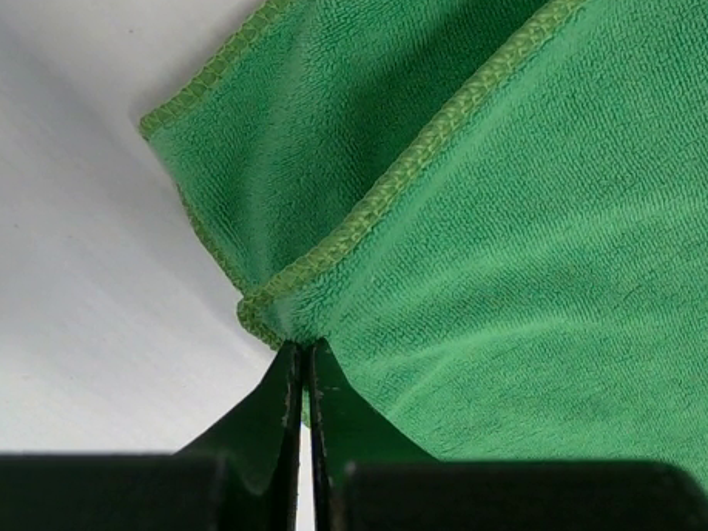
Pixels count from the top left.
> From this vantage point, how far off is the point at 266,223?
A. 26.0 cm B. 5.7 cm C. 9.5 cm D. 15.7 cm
D. 15.7 cm
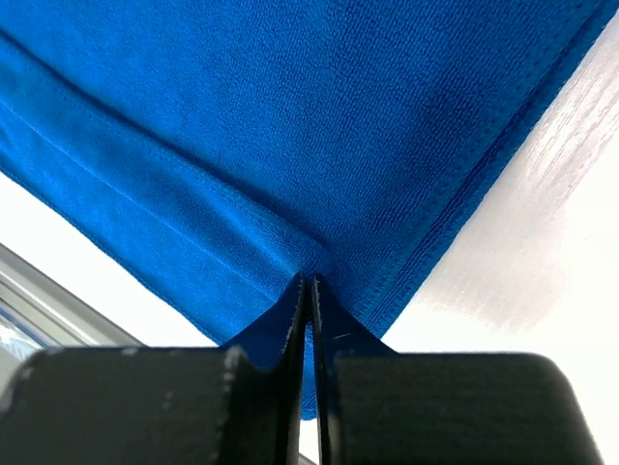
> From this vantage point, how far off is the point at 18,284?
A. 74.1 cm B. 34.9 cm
B. 34.9 cm
